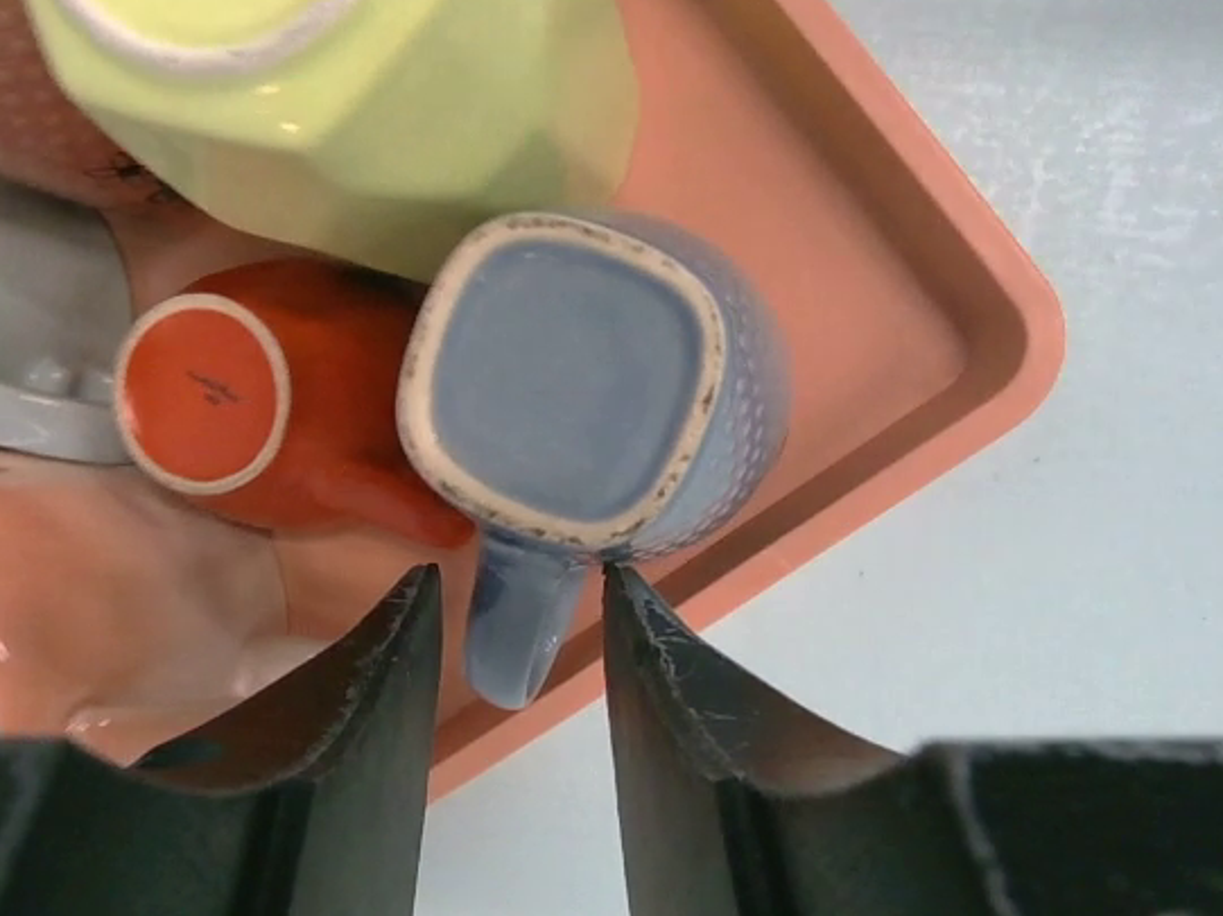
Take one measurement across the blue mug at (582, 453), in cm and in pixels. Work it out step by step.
Actual size ~ 5.3 cm
Endpoints: (432, 290), (671, 550)
Apparent size = sqrt((671 - 432)**2 + (550 - 290)**2) = 353 px
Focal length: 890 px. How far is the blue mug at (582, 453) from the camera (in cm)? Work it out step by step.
Depth = focal length * actual size / apparent size = 890 * 5.3 / 353 = 13.4 cm
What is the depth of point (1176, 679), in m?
0.20
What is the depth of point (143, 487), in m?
0.20
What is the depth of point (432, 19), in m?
0.10
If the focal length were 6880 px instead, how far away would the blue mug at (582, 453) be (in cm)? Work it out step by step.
Depth = focal length * actual size / apparent size = 6880 * 5.3 / 353 = 103.3 cm
